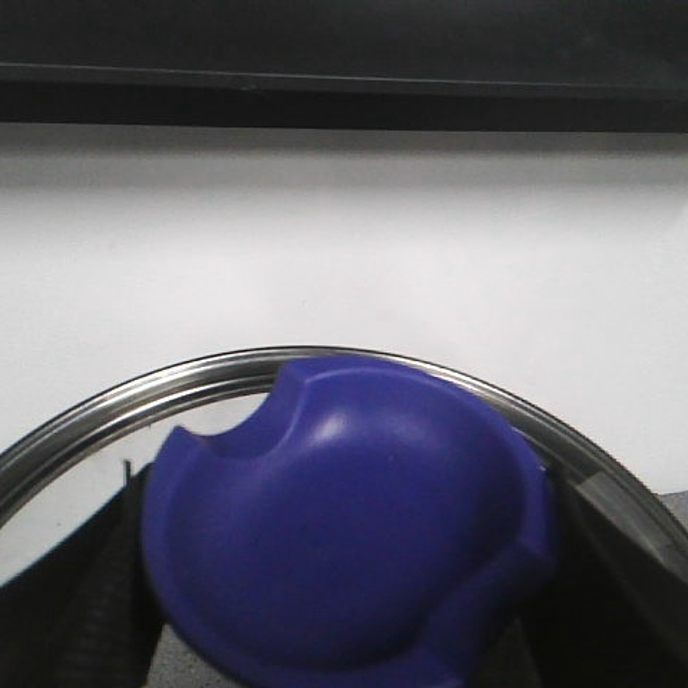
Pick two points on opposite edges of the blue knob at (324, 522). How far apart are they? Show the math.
True size ≈ 5.6 cm
Opposite edges: (142, 522), (553, 522)
Size in the image = 553 − 142 = 411 px
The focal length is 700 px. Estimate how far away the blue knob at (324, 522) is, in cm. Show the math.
Depth = focal length × true size ÷ size in the image = 700 × 5.6 ÷ 411 = 9.5 cm
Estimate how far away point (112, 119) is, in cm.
27.5
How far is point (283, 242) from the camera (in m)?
0.388
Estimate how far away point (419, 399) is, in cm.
12.0
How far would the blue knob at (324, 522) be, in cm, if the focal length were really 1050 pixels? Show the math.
Depth = focal length × true size ÷ size in the image = 1050 × 5.6 ÷ 411 = 14.3 cm
